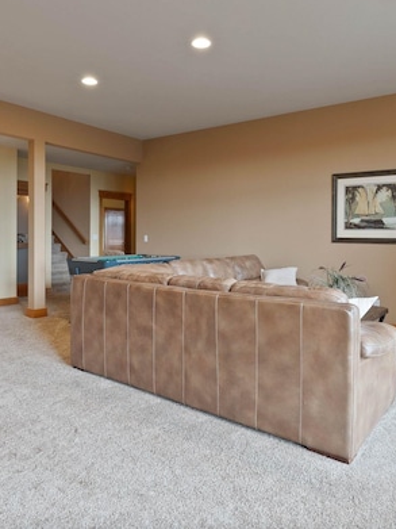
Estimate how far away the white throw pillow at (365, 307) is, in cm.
251.7
